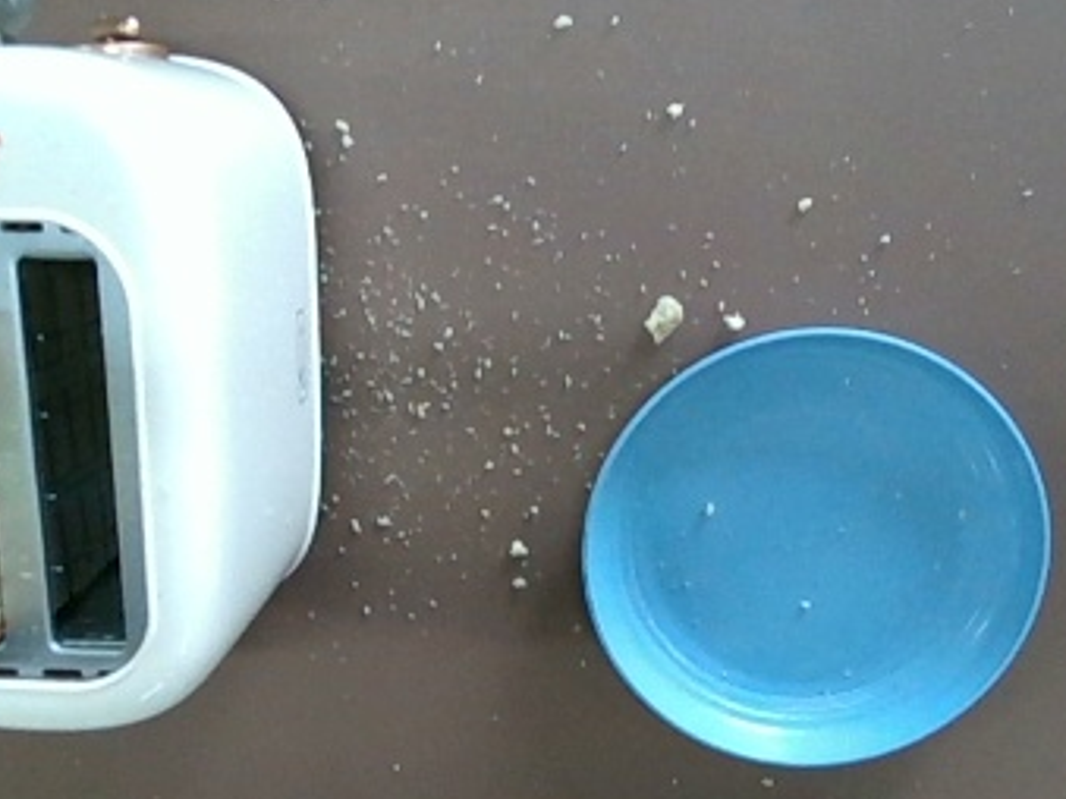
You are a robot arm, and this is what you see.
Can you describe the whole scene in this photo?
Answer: A white toaster, partly cut off by the left edge, sits across from a round blue dish. Pale crumbs are scattered over the surface between them, with a few in the dish.
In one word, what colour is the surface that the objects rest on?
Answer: Brown
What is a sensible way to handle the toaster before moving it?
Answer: Unplug it and let it cool, then lift it by its outer sides, keeping clear of the slots.
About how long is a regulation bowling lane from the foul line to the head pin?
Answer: It is 60 feet, or about 18.3 metres, long.
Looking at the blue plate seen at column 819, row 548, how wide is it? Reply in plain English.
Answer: About 19.8 centimetres across.
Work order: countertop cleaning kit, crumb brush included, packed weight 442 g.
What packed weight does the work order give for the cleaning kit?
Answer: The packed weight is given as 442 g.
